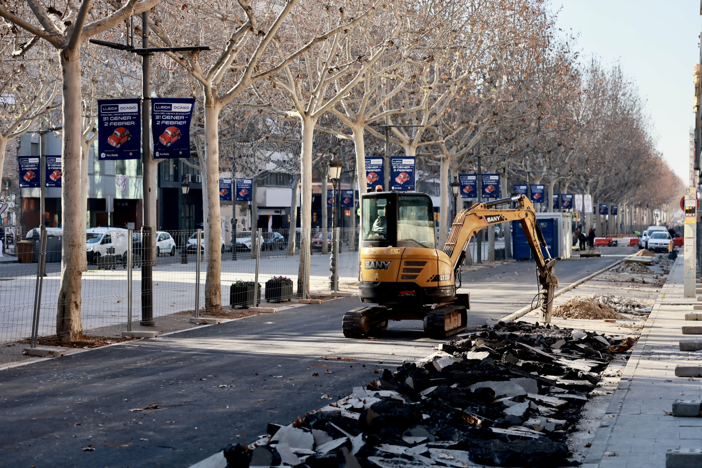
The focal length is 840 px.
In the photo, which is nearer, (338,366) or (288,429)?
(288,429)

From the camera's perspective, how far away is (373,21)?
2993 cm

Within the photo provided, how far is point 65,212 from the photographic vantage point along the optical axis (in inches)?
579

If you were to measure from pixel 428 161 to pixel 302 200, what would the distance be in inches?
1002

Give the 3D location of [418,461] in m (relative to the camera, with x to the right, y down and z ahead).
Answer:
(0.55, 1.85, 6.89)

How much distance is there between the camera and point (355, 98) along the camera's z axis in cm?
3067

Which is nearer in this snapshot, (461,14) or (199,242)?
(199,242)

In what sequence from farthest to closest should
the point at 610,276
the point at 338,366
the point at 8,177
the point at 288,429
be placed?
1. the point at 8,177
2. the point at 610,276
3. the point at 338,366
4. the point at 288,429

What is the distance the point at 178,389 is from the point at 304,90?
18.9 metres

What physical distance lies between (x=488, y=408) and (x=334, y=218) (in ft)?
64.2

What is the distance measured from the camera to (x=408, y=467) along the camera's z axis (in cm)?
671

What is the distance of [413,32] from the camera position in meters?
25.2

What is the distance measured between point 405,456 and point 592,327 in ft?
39.5

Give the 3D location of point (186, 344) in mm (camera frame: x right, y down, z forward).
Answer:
(-2861, 1917, 14683)

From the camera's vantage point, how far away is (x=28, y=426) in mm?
8371

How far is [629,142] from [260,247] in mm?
61563

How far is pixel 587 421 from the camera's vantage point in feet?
28.9

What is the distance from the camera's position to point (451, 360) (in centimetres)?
1177

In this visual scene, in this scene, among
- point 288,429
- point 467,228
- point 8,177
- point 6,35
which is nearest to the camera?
point 288,429

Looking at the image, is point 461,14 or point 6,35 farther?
point 461,14

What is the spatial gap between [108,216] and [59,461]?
56.9m

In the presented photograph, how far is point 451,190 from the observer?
248ft

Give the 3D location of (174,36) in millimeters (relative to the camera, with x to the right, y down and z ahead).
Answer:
(-5484, -6163, 26308)
